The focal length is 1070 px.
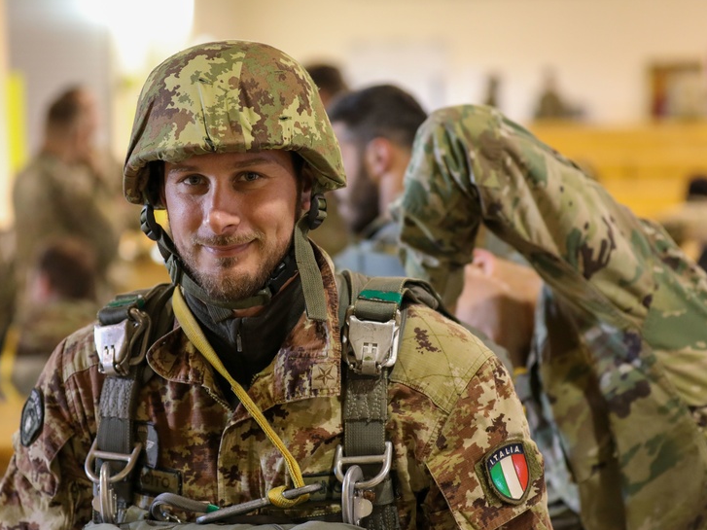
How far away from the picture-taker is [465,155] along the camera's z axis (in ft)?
6.10

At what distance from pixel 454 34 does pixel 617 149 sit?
4151mm

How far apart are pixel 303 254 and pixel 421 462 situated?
0.33m

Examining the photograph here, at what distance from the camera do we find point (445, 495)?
4.63ft

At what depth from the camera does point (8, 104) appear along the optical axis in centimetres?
897

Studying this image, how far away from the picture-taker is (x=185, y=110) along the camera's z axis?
141 centimetres

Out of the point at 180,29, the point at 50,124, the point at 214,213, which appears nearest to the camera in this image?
the point at 214,213

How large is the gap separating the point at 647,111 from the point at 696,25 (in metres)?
1.23

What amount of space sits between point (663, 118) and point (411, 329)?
12610mm

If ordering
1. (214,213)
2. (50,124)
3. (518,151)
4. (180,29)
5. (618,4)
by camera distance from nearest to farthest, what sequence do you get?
1. (214,213)
2. (518,151)
3. (50,124)
4. (180,29)
5. (618,4)

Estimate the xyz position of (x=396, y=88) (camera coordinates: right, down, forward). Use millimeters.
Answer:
(111, -458, 2790)

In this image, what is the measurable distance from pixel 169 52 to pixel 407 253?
8.82 metres

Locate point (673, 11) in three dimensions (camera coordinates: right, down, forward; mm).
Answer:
(4130, -3277, 13904)

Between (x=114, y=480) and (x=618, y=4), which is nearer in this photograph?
(x=114, y=480)

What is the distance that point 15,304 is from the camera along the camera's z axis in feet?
16.5

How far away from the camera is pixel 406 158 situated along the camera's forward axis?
271cm

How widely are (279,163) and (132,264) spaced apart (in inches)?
185

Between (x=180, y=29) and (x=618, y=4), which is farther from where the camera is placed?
(x=618, y=4)

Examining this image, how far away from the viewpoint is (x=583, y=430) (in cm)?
198

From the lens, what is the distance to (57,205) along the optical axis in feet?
16.2

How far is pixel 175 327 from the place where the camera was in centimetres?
152

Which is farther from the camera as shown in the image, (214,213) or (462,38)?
(462,38)

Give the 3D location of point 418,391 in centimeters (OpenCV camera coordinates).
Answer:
(9, 17, 143)
